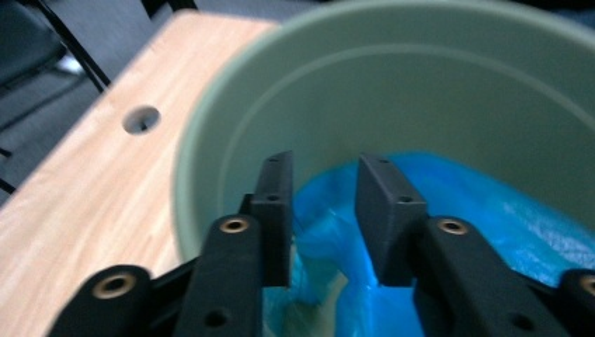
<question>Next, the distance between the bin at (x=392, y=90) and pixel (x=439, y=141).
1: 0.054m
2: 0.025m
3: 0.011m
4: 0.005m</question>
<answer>1</answer>
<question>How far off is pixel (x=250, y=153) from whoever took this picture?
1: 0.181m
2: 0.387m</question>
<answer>1</answer>
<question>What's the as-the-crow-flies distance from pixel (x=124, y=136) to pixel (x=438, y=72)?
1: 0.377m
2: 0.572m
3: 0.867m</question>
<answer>1</answer>
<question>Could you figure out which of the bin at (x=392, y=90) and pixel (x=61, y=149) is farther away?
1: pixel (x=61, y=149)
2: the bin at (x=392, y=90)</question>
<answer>1</answer>
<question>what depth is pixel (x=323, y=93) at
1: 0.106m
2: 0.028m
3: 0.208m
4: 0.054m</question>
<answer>3</answer>
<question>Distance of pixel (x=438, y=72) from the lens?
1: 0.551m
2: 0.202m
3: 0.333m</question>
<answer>2</answer>
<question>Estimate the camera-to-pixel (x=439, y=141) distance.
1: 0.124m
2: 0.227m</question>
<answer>2</answer>
